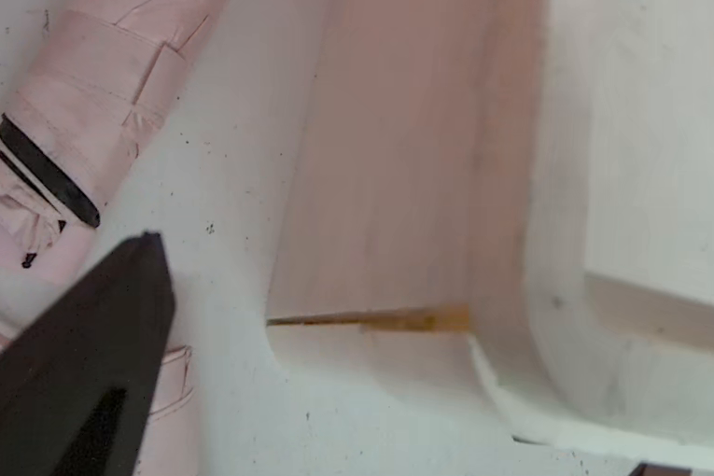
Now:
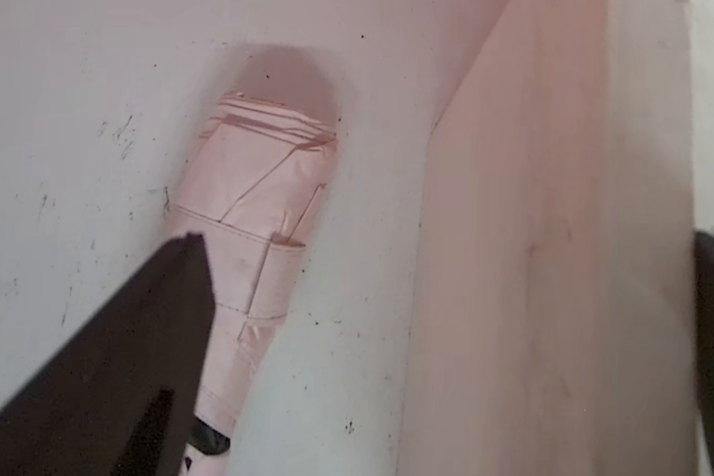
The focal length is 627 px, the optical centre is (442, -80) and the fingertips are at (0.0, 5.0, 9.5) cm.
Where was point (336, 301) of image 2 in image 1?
[207, 126]
